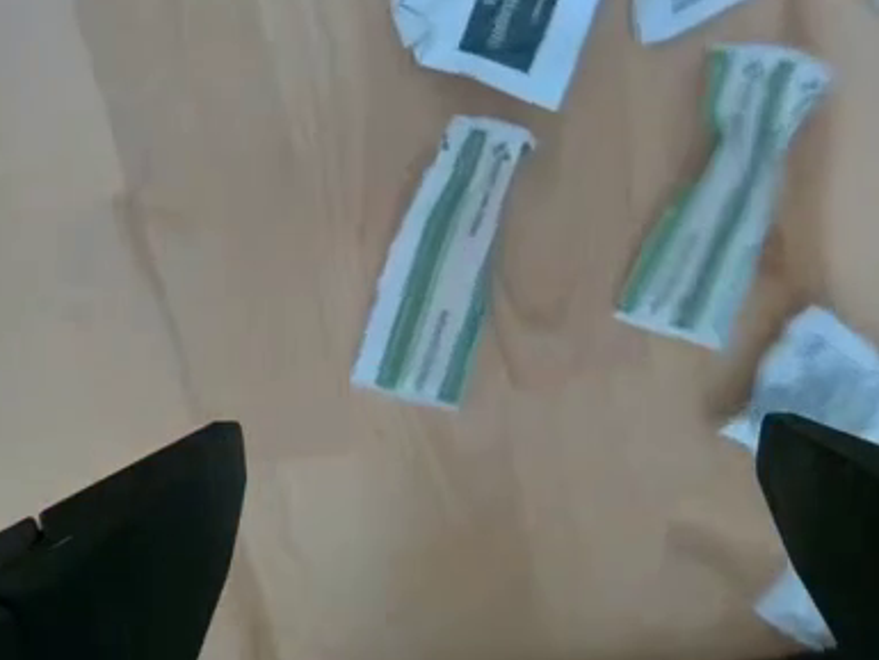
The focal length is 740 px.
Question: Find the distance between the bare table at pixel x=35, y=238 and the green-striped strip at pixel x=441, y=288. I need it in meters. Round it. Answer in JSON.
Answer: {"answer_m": 0.12}

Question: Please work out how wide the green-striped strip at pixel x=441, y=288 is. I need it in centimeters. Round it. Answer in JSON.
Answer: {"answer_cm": 3}

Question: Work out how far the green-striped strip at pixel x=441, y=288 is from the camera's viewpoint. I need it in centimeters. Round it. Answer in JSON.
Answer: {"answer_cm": 22}

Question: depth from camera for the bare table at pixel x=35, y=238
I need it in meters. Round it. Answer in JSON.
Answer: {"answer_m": 0.21}

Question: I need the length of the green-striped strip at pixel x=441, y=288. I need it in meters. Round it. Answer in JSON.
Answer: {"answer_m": 0.09}

